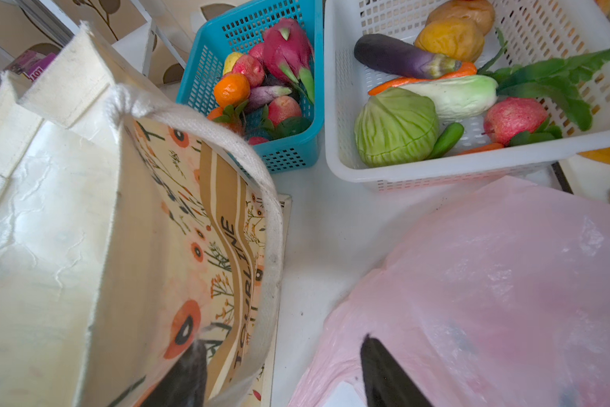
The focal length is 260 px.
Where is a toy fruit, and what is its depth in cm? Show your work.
Position in the image: (232, 88)
Edge pixels: (215, 98), (248, 81)
Span in the image = √((248 - 215)² + (98 - 81)²) = 37 px
True span ≈ 6.0 cm
Depth = focal length × true span / span in the image = 260 × 6.0 / 37 = 42.2 cm
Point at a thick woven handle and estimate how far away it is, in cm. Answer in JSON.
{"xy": [130, 101], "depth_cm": 13.1}
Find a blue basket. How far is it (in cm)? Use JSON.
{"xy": [234, 30], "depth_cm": 54.8}
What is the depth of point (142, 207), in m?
0.12
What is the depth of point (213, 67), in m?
0.55
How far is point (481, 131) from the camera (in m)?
0.34
